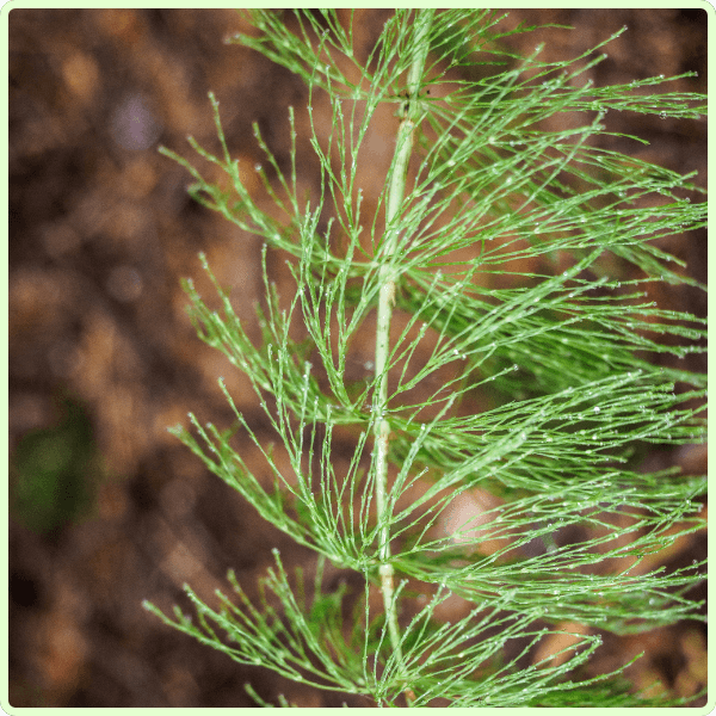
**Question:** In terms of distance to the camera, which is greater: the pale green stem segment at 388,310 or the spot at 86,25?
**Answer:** the spot at 86,25

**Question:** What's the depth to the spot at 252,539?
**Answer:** roughly 0.186 m

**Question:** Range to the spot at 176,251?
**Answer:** roughly 0.183 m

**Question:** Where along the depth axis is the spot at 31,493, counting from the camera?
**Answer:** roughly 0.186 m

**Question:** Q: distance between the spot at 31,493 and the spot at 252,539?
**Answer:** roughly 0.057 m

